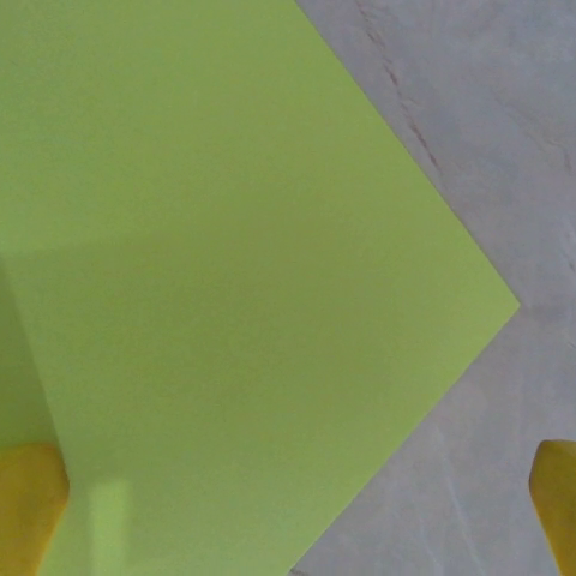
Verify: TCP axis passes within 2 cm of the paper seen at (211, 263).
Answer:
nope
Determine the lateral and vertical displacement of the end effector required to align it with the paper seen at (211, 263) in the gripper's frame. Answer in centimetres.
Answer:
1.7 cm to the left and 3.5 cm up
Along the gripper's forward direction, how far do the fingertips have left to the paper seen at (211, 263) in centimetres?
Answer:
2.1 cm
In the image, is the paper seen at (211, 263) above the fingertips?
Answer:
yep
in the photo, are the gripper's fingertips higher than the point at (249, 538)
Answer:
yep
